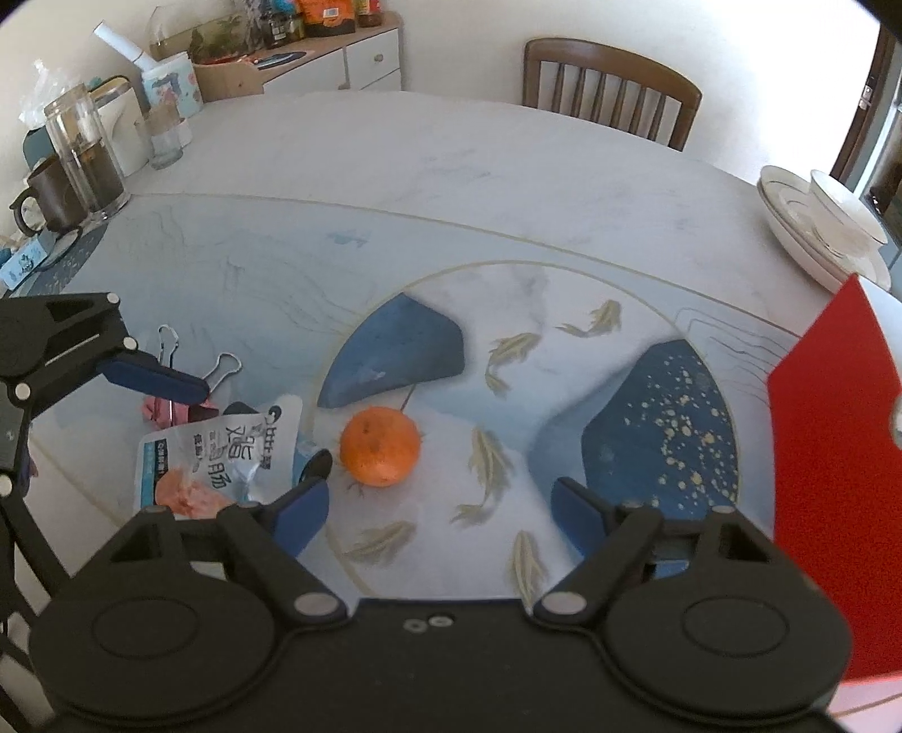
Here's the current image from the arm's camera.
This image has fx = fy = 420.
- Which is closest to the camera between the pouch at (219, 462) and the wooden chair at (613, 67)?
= pouch
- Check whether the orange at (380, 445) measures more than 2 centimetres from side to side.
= Yes
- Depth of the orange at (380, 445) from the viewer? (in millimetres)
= 177
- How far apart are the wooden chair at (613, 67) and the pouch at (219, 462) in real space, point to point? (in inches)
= 43.8
